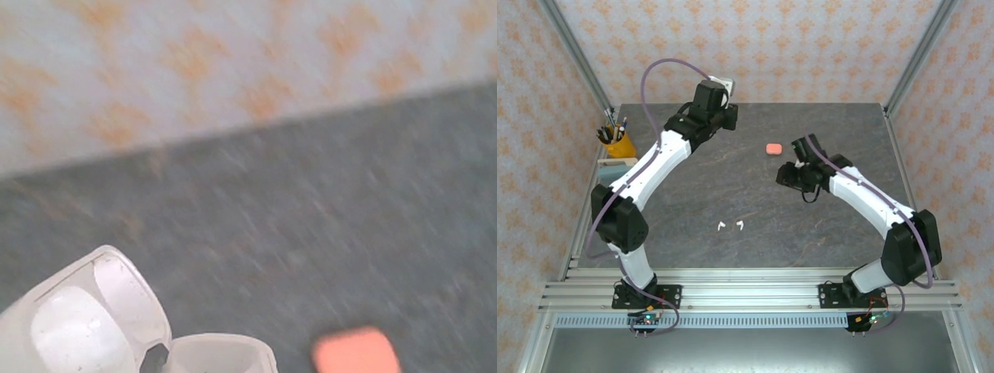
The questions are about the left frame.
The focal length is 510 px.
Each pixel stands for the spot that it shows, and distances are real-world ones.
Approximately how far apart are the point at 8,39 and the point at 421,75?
0.404 metres

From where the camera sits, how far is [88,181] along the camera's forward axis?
17.87 inches

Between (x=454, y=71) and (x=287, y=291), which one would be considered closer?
(x=287, y=291)

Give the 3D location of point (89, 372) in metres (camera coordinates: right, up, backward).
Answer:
(-0.020, -0.023, -0.060)

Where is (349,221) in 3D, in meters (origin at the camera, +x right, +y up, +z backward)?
(0.090, -0.032, -0.464)

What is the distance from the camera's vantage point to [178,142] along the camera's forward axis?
1.623ft

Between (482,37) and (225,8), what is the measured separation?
0.292 metres

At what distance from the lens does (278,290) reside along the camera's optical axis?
413 millimetres

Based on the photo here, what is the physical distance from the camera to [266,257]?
16.93 inches

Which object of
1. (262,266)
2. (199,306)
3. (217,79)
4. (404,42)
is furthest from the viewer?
(404,42)

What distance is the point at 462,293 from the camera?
433 mm

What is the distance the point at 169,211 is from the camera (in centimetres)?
44.6

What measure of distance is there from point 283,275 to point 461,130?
0.265 metres

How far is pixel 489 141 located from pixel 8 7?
46.4 centimetres

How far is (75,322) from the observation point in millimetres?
64

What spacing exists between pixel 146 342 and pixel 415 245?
410 millimetres

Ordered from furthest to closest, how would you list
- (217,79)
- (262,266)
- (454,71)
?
(454,71), (217,79), (262,266)

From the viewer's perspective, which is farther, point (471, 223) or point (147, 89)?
point (471, 223)

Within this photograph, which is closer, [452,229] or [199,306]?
[199,306]

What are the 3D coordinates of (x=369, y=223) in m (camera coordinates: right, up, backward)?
(0.108, -0.034, -0.465)

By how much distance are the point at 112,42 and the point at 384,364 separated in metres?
0.313

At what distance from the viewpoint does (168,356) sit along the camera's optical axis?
3.34 inches

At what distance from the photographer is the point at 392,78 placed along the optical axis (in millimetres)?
544
